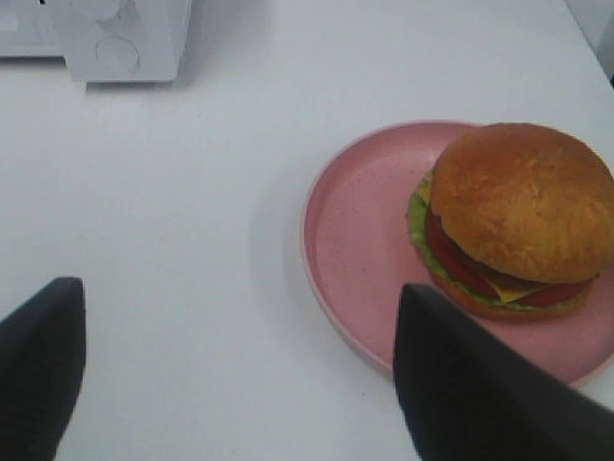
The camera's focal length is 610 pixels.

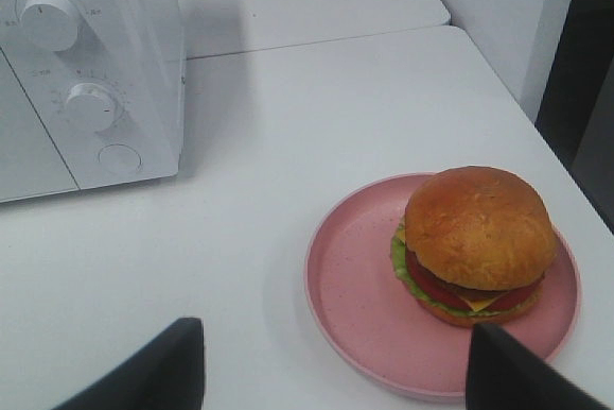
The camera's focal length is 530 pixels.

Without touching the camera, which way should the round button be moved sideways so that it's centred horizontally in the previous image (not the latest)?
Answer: right
